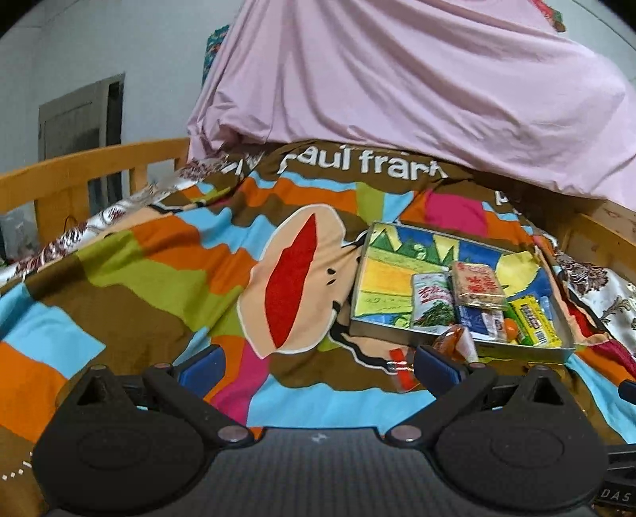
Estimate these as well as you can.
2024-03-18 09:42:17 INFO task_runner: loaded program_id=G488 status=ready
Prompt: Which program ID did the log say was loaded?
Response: The log says program ID G488 was loaded.

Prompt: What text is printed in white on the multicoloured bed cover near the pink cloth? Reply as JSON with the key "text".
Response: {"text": "aul Frank"}

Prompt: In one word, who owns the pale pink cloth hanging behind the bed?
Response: Unknown

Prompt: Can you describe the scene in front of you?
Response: A bed with a wooden frame is covered by a colourful camouflage-style blanket with a cartoon face on it, and a pale pink cloth hangs behind it. A tray with a bright picture design sits on the blanket, holding several small packaged items. My dark gripper is visible along the bottom of the view.

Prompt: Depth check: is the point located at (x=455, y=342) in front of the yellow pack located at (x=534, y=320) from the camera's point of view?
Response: yep

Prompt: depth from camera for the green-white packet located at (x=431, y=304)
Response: about 38.2 centimetres

